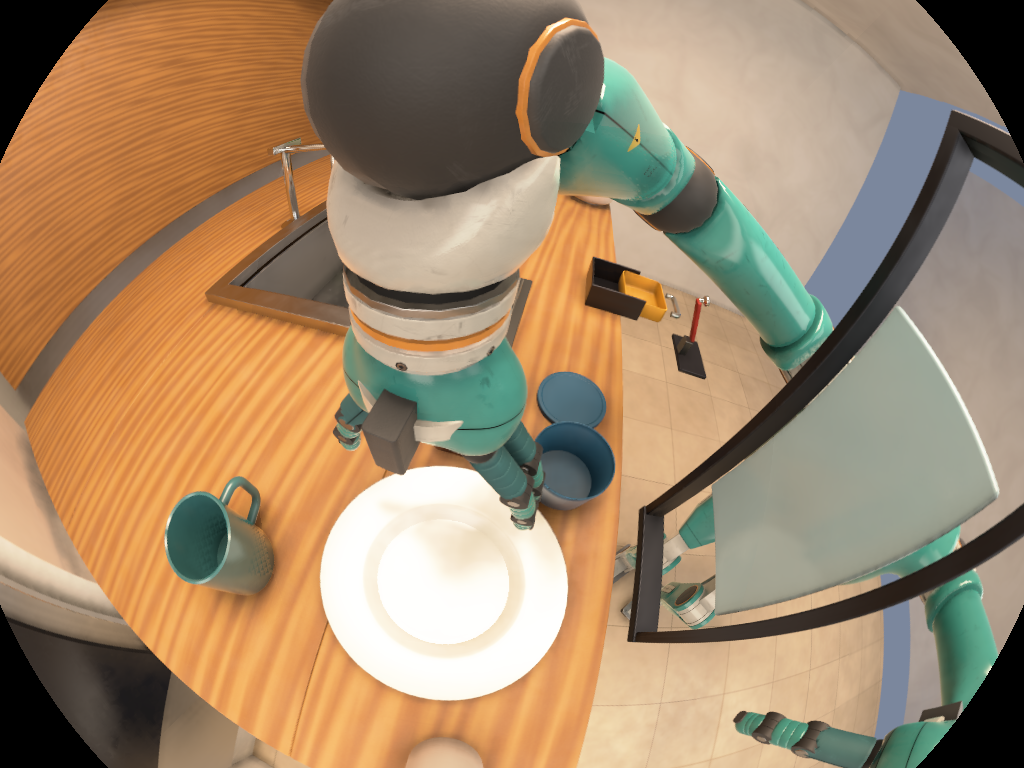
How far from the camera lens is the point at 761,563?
162mm

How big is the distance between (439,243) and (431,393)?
0.201ft

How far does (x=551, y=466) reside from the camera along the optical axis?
1.300 feet

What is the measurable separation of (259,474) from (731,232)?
0.587 metres

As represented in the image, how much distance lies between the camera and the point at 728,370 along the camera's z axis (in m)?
2.016

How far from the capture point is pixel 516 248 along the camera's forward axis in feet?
0.241

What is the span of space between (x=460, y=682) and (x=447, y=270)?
13.12 inches

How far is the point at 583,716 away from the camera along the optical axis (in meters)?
0.213

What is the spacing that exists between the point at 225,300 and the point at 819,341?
954mm

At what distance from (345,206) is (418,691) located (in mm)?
353

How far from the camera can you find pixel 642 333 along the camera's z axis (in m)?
2.083

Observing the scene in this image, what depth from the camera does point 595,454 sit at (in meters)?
0.384

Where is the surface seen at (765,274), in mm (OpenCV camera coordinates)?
(259, -112, 262)

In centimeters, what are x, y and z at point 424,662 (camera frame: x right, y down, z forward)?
(-8.0, 25.6, 22.7)

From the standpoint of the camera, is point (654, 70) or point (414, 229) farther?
point (654, 70)

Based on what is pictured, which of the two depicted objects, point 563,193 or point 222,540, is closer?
point 563,193

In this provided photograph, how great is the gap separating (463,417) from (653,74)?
2554 mm

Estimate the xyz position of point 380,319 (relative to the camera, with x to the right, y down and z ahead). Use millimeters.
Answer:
(-37, -18, 88)

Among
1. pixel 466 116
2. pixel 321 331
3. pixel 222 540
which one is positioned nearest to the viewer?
pixel 466 116

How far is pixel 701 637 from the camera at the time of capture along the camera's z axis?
176 millimetres

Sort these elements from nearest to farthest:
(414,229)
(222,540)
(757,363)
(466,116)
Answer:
(466,116) < (414,229) < (222,540) < (757,363)

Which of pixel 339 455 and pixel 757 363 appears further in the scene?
pixel 757 363

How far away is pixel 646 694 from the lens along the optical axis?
0.798m
